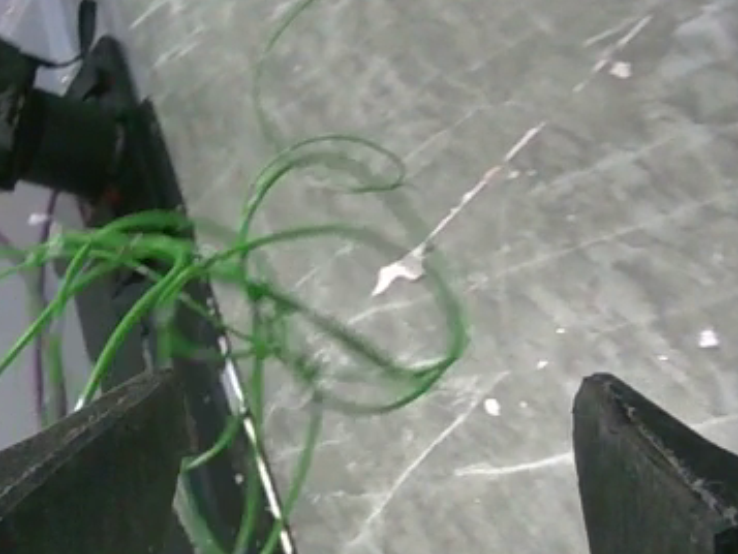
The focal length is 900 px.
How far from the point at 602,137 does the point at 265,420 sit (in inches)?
8.92

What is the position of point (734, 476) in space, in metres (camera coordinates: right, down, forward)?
(0.039, 0.021, 0.093)

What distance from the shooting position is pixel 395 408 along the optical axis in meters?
0.401

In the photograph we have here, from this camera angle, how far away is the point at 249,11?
1.795 feet

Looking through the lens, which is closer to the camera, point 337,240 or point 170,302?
point 337,240

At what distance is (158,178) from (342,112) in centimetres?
16.8

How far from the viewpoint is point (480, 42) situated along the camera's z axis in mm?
403

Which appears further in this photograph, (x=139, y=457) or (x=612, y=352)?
(x=612, y=352)

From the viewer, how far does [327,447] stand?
1.405 ft

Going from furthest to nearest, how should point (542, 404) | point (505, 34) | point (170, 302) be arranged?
point (170, 302) > point (505, 34) > point (542, 404)

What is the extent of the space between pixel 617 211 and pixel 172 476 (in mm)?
238

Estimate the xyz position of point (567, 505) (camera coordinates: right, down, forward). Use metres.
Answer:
(0.074, 0.085, 0.330)

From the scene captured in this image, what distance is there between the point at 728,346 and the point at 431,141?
173mm

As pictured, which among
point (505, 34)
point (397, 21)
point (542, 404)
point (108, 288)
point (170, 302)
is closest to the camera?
point (542, 404)

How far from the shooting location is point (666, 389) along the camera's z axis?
0.309m

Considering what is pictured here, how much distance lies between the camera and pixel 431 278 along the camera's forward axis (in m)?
0.399

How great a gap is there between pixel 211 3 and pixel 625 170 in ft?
1.115

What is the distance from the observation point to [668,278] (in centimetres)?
31.5

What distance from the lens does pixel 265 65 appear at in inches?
20.55

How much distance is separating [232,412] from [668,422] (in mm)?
393

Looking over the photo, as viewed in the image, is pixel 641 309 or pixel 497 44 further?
pixel 497 44

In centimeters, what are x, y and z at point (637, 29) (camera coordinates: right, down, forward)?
(10.5, -9.6, 34.3)

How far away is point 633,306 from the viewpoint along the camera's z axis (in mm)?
324
